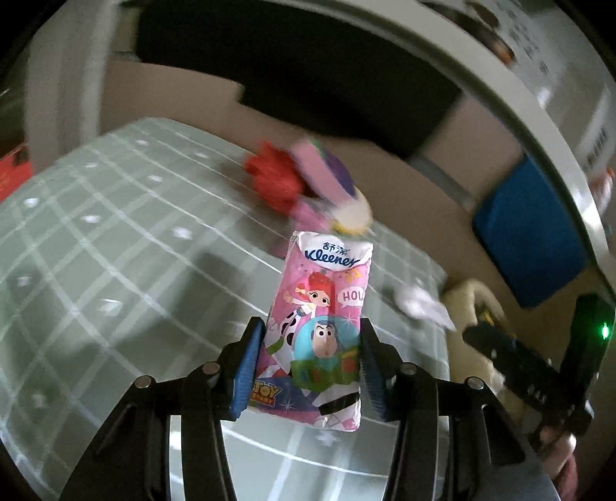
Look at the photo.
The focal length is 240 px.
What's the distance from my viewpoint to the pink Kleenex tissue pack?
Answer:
9.3cm
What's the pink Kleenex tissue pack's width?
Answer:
4.4cm
